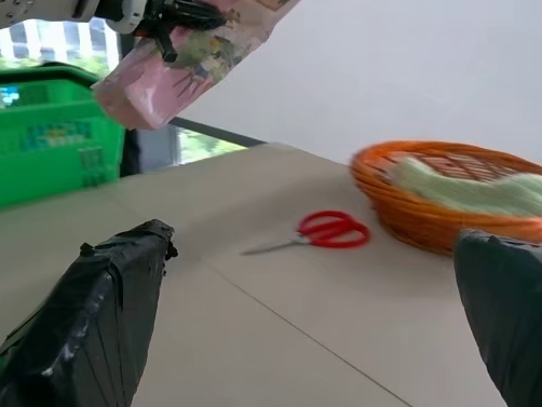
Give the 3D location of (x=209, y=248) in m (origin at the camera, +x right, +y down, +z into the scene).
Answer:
(-0.065, 0.048, 0.450)

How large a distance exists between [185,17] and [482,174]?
0.411 m

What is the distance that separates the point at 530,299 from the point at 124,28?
399 mm

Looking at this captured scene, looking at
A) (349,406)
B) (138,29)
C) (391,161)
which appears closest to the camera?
(349,406)

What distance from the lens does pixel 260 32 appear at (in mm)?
443

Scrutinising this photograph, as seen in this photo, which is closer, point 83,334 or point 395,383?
point 83,334

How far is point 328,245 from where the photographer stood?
45.7 centimetres

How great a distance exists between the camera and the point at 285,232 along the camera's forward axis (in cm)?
48.5

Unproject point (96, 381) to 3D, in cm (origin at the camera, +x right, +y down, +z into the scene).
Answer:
(-2.6, 2.7, 6.2)

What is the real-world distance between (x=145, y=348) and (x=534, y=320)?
0.234 feet

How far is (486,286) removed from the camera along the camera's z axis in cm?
8.5

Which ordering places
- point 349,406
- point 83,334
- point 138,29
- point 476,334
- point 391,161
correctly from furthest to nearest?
1. point 391,161
2. point 138,29
3. point 349,406
4. point 476,334
5. point 83,334

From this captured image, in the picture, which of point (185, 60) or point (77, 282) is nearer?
point (77, 282)

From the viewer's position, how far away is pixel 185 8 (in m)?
0.394

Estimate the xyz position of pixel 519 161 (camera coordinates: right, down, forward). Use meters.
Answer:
(0.322, -0.055, 0.552)

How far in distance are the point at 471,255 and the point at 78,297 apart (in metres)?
0.077

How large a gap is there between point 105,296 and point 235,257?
37.5cm

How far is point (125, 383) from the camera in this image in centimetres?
7.4

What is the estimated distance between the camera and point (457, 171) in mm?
565

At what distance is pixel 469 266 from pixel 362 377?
0.754ft

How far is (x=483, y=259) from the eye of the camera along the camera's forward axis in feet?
0.283

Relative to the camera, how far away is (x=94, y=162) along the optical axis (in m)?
0.612
